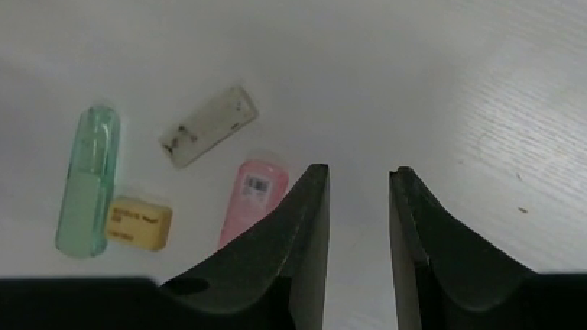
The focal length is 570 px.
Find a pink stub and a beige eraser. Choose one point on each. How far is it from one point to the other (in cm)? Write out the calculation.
Pink stub: at (260, 185), depth: about 30.5 cm
Beige eraser: at (135, 222), depth: about 31.3 cm
Difference across the image: about 7.4 cm
Depth difference = 31.3 - 30.5 = 0.8 cm
Distance = sqrt(difference across the image^2 + depth difference^2) = sqrt(7.4^2 + 0.8^2) = 7.4 cm
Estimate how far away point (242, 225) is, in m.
0.306
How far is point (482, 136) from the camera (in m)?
0.301
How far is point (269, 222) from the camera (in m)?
0.103
